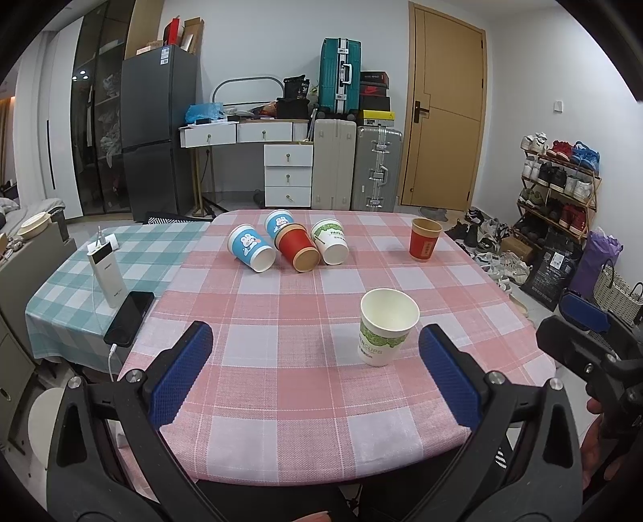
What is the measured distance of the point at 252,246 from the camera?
46.3 centimetres

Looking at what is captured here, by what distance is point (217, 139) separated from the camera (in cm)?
157.6

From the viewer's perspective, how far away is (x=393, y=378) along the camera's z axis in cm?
28.4

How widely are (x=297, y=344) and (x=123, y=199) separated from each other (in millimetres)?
2441

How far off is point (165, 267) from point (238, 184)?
1.81m

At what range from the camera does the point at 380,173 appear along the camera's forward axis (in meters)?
1.79

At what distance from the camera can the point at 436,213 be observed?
2.42 meters

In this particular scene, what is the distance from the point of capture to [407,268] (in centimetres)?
52.4

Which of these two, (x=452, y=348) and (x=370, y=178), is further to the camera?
(x=370, y=178)

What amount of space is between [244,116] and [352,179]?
3.230ft

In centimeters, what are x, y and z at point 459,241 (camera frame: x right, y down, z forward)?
(115.7, -9.1, 174.9)

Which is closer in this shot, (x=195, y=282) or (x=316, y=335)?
(x=316, y=335)

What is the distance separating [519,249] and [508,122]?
154.0cm

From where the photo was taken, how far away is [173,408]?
2.62 inches

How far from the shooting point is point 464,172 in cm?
238.4

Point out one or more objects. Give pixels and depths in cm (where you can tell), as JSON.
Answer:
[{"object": "pink checked table", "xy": [281, 321], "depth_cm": 37.2}, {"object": "rack", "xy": [563, 189]}, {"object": "teal checked side table", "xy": [93, 281]}, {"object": "red cup", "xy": [424, 239], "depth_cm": 51.8}, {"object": "black phone", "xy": [130, 318], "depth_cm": 42.8}]

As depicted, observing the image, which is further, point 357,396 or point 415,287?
point 415,287

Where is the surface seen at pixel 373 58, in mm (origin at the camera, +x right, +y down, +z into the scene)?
(553, -1845, 1765)
